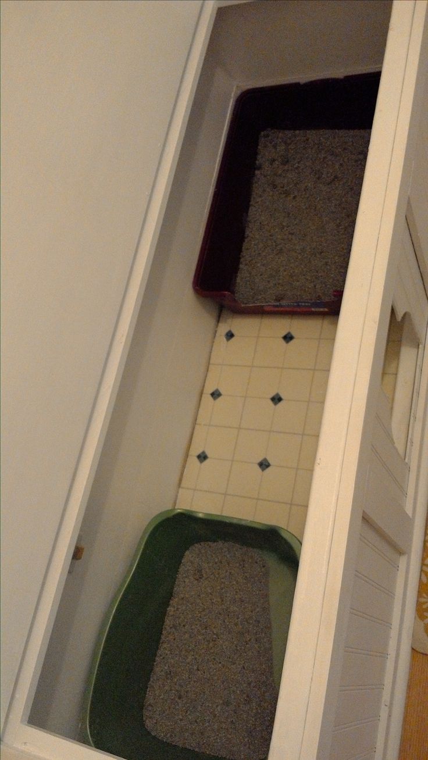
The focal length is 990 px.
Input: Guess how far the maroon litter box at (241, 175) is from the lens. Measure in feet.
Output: 6 feet
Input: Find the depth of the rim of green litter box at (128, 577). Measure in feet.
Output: 5 feet
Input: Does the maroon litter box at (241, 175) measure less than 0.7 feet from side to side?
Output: No
